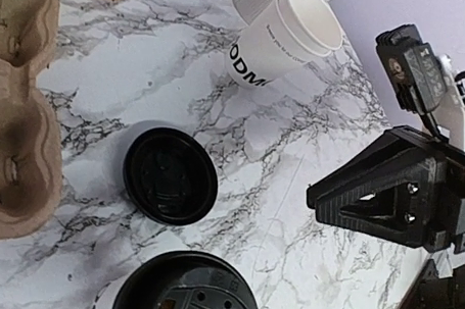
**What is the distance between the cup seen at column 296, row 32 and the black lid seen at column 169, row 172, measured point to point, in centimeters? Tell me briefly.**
About 18.4 cm, straight-line.

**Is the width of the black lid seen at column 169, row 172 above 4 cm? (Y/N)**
Y.

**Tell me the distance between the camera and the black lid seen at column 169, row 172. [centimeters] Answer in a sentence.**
I'd say 31.3 cm.

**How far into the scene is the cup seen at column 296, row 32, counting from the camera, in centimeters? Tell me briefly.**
Roughly 32.2 cm.

